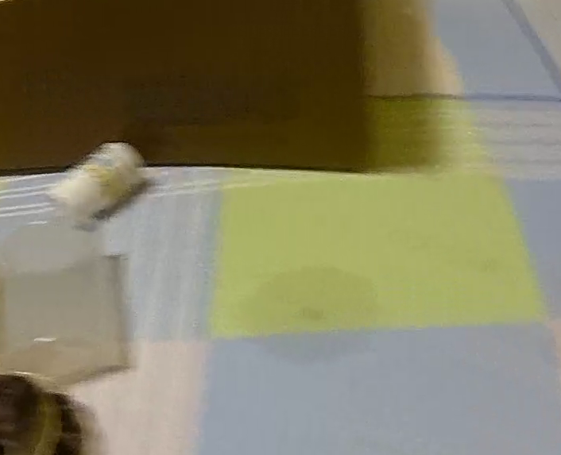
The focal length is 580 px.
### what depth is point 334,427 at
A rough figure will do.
~21 cm.

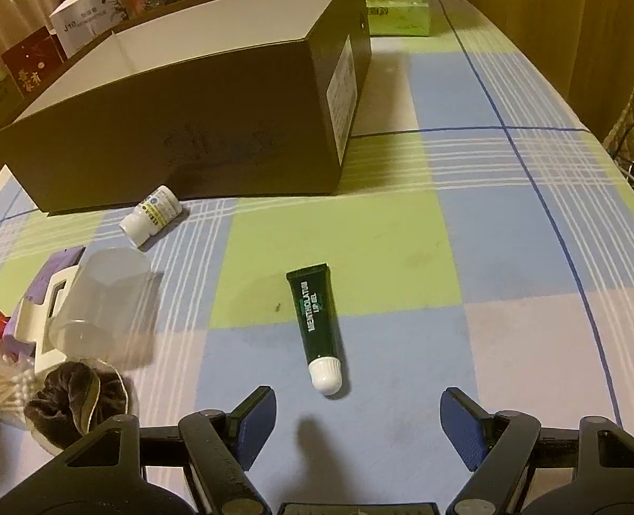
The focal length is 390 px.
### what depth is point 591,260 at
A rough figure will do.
~20 cm.

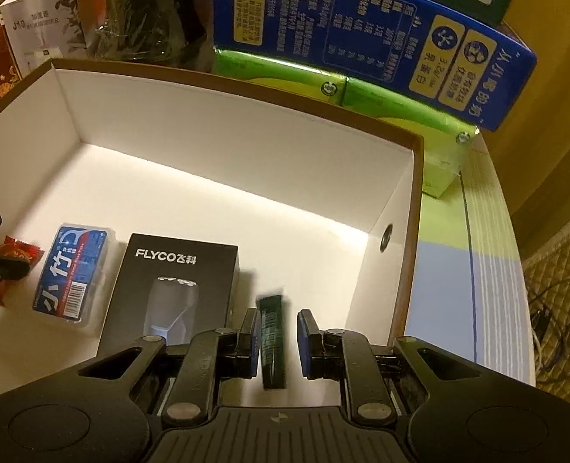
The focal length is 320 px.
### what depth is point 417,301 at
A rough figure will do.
~26 cm.

